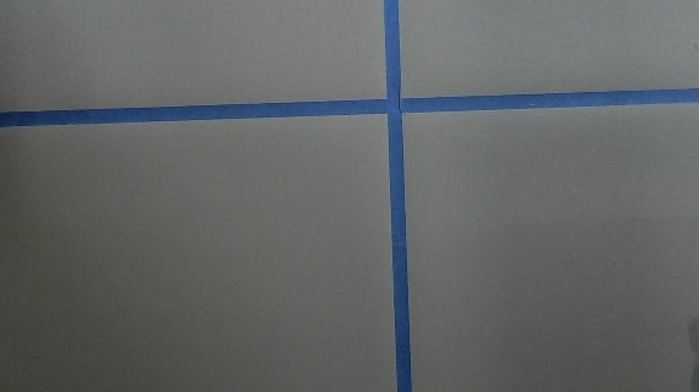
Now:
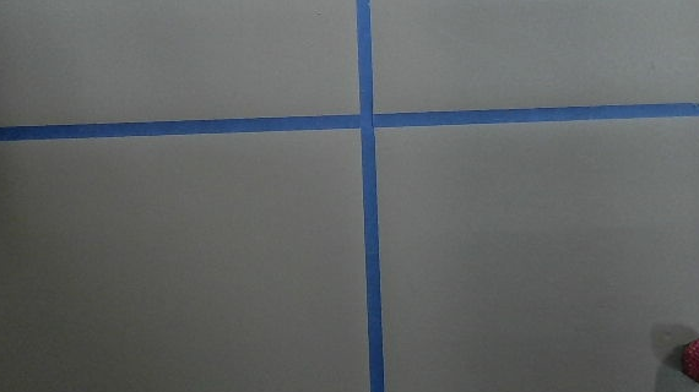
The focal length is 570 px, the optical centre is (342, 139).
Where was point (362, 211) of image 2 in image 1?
[389, 200]
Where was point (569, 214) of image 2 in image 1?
[606, 204]
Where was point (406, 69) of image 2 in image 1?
[436, 50]
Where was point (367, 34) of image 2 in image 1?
[394, 14]
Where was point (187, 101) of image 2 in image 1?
[204, 84]
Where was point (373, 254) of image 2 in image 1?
[400, 245]
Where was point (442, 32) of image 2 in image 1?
[474, 11]
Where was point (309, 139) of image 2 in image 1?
[333, 124]
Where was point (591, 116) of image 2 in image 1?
[631, 101]
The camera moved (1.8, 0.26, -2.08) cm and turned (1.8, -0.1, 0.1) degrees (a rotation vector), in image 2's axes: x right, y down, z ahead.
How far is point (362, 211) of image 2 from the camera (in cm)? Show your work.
In image 1: (389, 200)
Lens distortion: small
Corrected for the turn = (389, 200) rotated by (-1.8, 0.1, -0.1) degrees = (390, 218)
Disparity in x = 390 − 362 = 28 px
Pixels from centre = 390 − 342 = 48 px
Depth = (focal length × move right − pixels from centre × move ahead) / disparity = (570 × 1.8 − 48 × (-2.08)) / 28 = (1026 − (-99.84)) / 28 = 1125.84 / 28 = 40.2 cm
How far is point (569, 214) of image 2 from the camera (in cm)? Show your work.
In image 1: (606, 204)
Lens distortion: small
Corrected for the turn = (606, 204) rotated by (-1.8, 0.1, -0.1) degrees = (608, 222)
Disparity in x = 608 − 569 = 39 px
Pixels from centre = 608 − 342 = 266 px
Depth = (focal length × move right − pixels from centre × move ahead) / disparity = (570 × 1.8 − 266 × (-2.08)) / 39 = (1026 − (-553.28)) / 39 = 1579.28 / 39 = 40.5 cm
